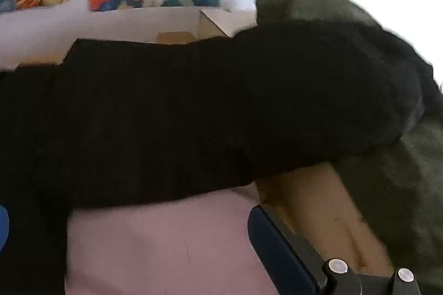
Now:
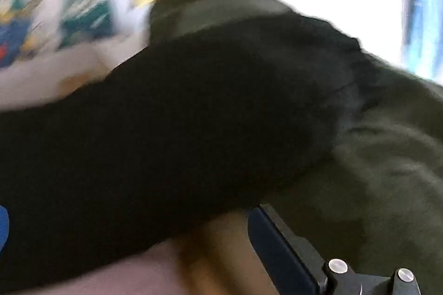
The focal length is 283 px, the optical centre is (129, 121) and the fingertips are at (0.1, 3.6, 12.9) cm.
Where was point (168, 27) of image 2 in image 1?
[279, 10]
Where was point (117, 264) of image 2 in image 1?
[211, 194]
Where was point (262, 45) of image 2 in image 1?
[361, 44]
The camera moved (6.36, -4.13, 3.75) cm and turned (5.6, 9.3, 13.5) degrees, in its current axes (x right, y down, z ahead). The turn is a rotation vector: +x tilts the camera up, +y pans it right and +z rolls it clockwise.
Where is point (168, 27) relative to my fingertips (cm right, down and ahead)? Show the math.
Match in image 1: (279, 10)
Lens distortion: too large to triangulate
Depth ≈ 30.9 cm
Right of the camera ≈ 4.4 cm
Down from the camera ≈ -10.8 cm
Offset = (right, down, depth) - fingertips = (4.4, -10.8, 30.9) - (0.1, 3.6, 12.9) = (4.3, -14.4, 18.0) cm
Would closing now pinch that exact spot? no
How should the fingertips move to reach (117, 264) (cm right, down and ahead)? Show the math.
Match in image 1: (211, 194)
Lens distortion: too large to triangulate
Depth ≈ 20.3 cm
Right of the camera ≈ -1.0 cm
Down from the camera ≈ 11.3 cm
Offset = (right, down, depth) - fingertips = (-1.0, 11.3, 20.3) - (0.1, 3.6, 12.9) = (-1.1, 7.7, 7.4) cm
Would closing now pinch that exact spot? no
